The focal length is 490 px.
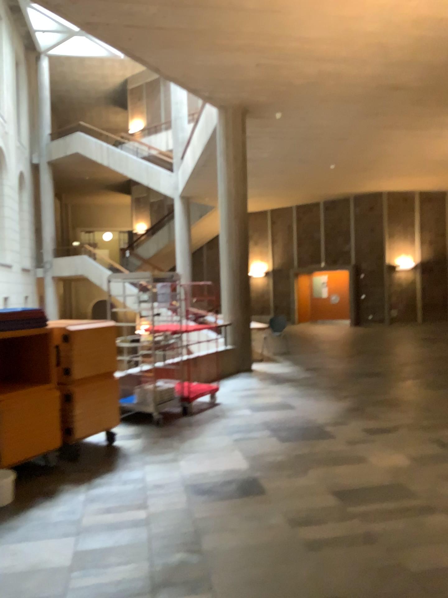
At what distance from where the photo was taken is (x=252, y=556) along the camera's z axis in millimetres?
2877

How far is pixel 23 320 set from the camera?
428cm

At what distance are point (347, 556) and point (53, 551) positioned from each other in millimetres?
1754

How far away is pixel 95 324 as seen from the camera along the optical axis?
15.6ft

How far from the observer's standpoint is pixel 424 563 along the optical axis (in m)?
2.75

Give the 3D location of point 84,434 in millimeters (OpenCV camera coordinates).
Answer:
(-1340, 1303, 4676)

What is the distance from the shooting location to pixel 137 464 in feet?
14.5

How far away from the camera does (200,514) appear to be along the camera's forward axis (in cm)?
344

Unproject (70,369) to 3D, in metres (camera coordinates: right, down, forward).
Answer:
(-1.44, 0.67, 4.56)

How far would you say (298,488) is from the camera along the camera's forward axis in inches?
151

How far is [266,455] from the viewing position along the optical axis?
14.9 ft

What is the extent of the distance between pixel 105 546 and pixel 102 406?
1.99 metres

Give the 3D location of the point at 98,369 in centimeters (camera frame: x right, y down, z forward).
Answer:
(-125, 71, 485)

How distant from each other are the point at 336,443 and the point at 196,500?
5.52 feet

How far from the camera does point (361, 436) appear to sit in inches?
192
